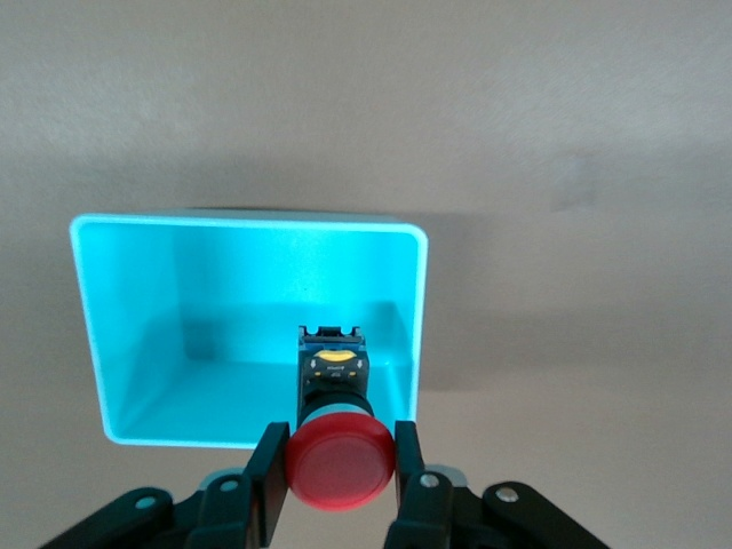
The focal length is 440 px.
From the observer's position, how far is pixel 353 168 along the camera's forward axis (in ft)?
0.77

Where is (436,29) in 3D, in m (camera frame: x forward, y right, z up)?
(0.216, 0.033, 0.123)

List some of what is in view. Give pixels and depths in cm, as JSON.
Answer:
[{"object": "red button", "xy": [339, 462], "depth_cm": 14.3}]

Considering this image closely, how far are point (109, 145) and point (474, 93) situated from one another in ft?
0.63

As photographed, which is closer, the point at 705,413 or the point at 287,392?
the point at 287,392

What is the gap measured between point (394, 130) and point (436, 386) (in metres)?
0.15

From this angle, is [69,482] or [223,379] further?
[69,482]

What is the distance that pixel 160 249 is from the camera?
0.762 feet

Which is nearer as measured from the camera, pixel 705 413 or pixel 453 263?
pixel 453 263

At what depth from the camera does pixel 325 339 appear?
0.637ft

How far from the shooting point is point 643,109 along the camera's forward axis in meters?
0.23

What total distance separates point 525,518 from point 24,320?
0.29 m

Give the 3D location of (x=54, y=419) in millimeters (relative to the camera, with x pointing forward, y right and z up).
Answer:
(281, -202, -89)

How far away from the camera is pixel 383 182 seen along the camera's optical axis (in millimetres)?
237

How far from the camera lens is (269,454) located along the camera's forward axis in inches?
5.33

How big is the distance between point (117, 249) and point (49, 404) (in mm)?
151

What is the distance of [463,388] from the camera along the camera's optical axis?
27.2cm

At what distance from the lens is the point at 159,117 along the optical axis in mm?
228
